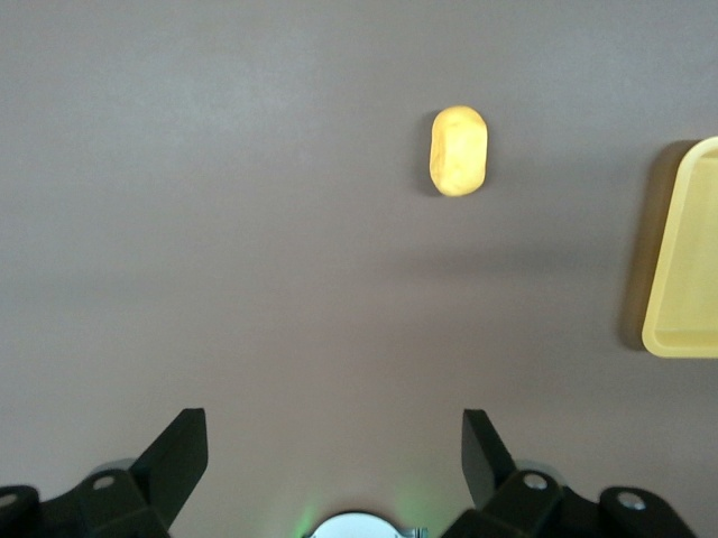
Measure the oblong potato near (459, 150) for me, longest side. Roughly 92 mm
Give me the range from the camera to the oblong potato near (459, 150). Roughly 440 mm
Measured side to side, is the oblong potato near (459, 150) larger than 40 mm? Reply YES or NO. YES
